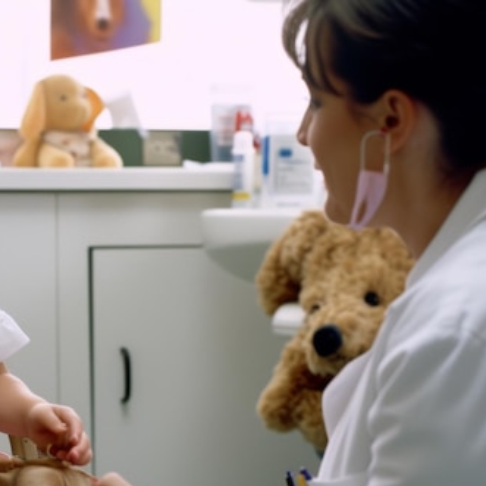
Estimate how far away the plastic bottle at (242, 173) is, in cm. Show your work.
Opposite edges: (244, 130), (244, 206)
Physical size ~ 15.6 cm
Size in the image = 206 - 130 = 76 px
Focal length ~ 1130 px
Distance from the camera = focal length * physical size / size in the image = 1130 * 15.6 / 76 = 231.9 cm
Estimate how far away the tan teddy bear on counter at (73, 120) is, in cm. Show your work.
Opposite edges: (13, 160), (122, 160)
Physical size ~ 23.3 cm
Size in the image = 122 - 13 = 109 px
Distance from the camera = focal length * physical size / size in the image = 1130 * 23.3 / 109 = 241.6 cm
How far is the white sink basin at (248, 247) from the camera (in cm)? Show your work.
Opposite edges: (201, 213), (300, 213)
Physical size ~ 18.8 cm
Size in the image = 300 - 201 = 99 px
Distance from the camera = focal length * physical size / size in the image = 1130 * 18.8 / 99 = 214.6 cm
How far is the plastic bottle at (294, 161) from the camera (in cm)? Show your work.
Opposite edges: (291, 116), (289, 207)
Physical size ~ 18.9 cm
Size in the image = sqrt((291 - 289)**2 + (207 - 116)**2) = 91 px
Distance from the camera = focal length * physical size / size in the image = 1130 * 18.9 / 91 = 234.7 cm
